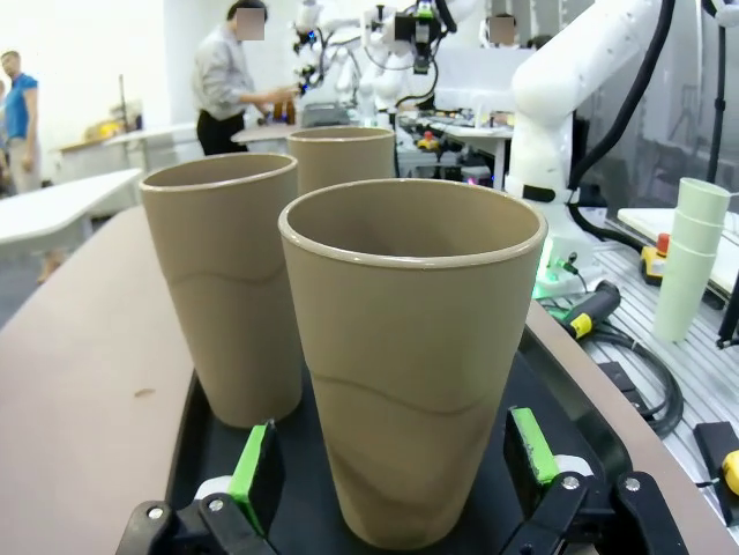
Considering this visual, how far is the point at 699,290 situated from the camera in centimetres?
50.0

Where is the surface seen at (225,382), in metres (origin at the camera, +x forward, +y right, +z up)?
(0.233, -0.083, -0.057)

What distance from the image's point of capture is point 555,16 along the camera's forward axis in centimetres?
332.8

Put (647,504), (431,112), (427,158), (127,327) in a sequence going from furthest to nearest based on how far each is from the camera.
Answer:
(431,112) > (427,158) > (127,327) > (647,504)

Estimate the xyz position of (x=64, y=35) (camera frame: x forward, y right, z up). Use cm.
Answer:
(284.3, -301.1, 246.4)

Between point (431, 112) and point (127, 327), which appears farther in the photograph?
point (431, 112)

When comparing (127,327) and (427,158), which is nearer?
(127,327)

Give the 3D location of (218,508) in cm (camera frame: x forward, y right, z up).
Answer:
(8.6, -3.5, -5.3)

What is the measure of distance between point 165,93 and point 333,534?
3.80m

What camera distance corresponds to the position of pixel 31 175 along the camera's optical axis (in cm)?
221.9

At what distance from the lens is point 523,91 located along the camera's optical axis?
575 mm

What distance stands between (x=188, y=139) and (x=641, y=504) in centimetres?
377.6

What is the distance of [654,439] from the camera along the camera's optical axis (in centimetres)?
22.6

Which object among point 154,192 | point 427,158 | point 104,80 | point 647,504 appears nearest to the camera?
point 647,504

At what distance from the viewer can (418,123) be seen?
2.35m

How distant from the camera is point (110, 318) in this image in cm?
38.1

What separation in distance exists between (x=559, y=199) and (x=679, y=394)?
1.240 feet

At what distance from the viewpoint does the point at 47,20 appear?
2.71 metres

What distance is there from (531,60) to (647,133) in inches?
124.16

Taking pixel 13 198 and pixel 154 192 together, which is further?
pixel 13 198

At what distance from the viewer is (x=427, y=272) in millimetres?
98

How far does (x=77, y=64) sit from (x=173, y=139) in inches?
59.26

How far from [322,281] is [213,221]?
0.10 meters
